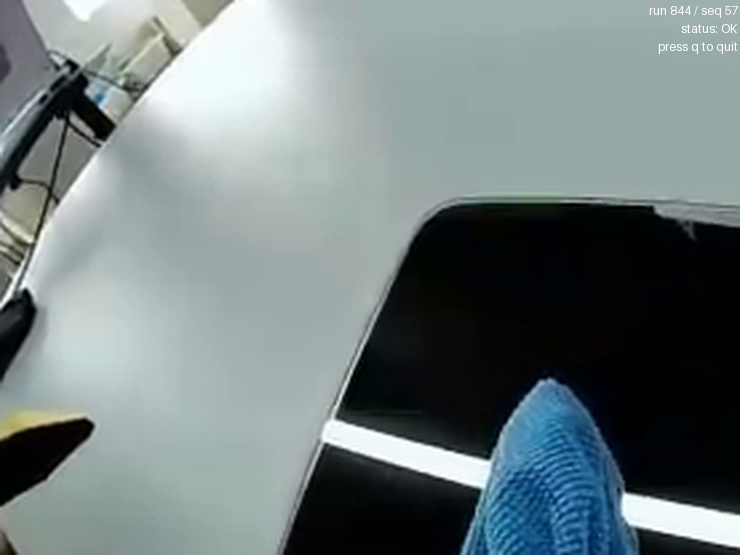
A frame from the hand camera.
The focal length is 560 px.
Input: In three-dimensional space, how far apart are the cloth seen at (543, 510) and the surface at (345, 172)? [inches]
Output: approx. 8.6 in
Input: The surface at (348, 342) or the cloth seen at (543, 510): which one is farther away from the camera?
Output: the surface at (348, 342)
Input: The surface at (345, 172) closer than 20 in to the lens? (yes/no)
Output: yes
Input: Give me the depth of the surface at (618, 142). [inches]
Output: approx. 7.8 in
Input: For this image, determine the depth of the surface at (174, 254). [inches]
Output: approx. 13.2 in
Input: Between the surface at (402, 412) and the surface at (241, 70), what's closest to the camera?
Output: the surface at (402, 412)
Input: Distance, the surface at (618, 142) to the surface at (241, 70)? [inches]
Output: approx. 15.9 in
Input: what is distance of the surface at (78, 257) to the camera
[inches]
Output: approx. 18.2 in
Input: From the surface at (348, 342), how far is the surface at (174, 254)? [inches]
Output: approx. 6.9 in
